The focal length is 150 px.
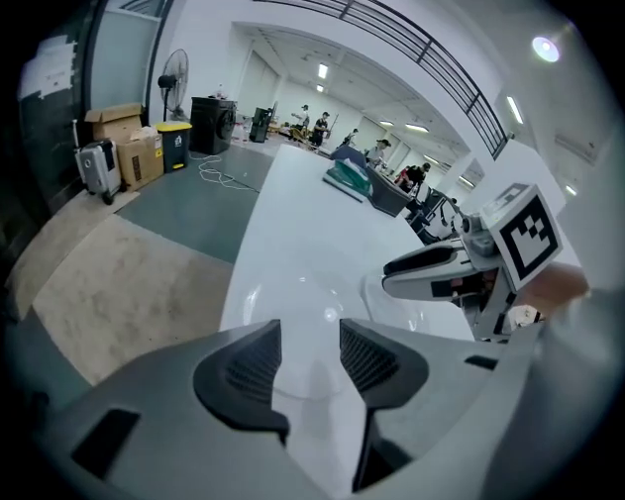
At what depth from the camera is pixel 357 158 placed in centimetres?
144.5

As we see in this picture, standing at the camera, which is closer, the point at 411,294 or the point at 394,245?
the point at 411,294

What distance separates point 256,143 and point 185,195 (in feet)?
9.526

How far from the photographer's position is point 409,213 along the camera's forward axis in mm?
2883

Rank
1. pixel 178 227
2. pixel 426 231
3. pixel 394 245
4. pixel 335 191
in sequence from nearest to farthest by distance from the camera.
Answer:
pixel 394 245 < pixel 335 191 < pixel 178 227 < pixel 426 231

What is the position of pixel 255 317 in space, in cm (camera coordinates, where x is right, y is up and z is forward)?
(-5.7, -6.8, 13.8)

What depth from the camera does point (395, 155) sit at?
15.705 ft

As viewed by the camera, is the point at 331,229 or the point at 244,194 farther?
the point at 244,194

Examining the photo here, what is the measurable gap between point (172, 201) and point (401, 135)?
22.244ft

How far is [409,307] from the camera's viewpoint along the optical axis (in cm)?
23.6

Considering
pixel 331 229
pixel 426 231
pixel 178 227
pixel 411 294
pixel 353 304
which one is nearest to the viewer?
pixel 411 294

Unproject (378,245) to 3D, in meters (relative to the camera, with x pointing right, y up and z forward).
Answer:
(0.160, 0.012, 0.343)

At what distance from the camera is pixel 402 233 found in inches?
18.84

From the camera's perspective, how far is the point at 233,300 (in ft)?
0.465

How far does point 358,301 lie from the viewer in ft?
0.667

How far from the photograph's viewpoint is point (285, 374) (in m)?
0.110

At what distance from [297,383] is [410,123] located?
5.667 meters

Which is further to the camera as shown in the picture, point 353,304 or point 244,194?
point 244,194

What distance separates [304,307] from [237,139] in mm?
3406

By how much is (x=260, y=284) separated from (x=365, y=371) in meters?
0.137

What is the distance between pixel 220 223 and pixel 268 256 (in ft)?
3.875

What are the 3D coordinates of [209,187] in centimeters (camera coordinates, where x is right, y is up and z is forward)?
(-109.4, 66.5, 133.2)

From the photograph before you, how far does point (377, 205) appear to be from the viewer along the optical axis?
50.7 centimetres
